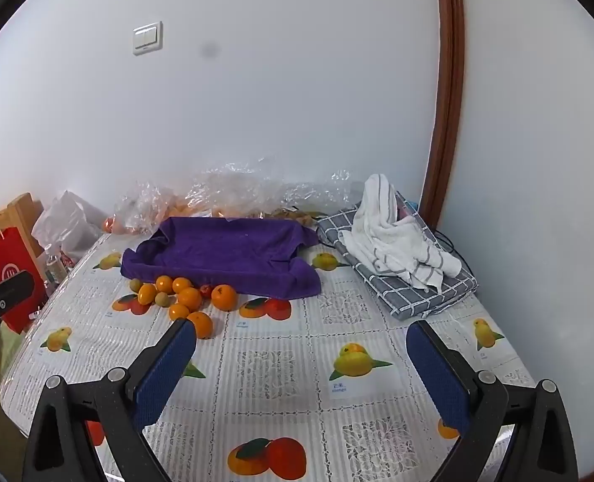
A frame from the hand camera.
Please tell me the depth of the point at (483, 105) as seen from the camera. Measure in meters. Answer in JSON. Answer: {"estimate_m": 0.433}
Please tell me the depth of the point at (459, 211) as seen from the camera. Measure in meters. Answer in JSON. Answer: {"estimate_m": 0.597}
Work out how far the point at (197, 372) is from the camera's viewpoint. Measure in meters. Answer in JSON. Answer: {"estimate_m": 0.287}
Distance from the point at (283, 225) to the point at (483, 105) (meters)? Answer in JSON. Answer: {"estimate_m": 0.578}
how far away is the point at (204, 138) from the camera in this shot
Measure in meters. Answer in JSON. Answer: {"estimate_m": 0.608}
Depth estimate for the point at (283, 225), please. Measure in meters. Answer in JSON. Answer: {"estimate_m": 0.583}
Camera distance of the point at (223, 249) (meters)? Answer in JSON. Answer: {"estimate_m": 0.538}
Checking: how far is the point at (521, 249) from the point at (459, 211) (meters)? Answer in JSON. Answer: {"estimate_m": 0.241}
